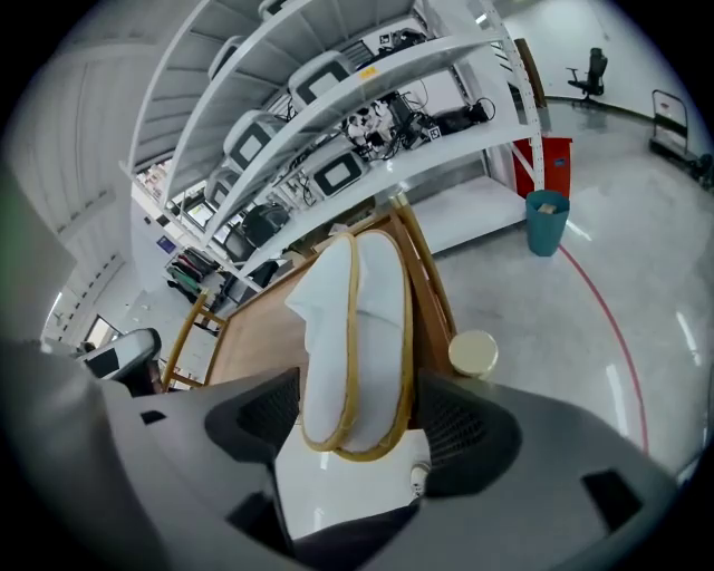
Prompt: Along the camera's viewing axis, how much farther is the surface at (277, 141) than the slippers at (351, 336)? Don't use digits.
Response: Thirty-eight centimetres.

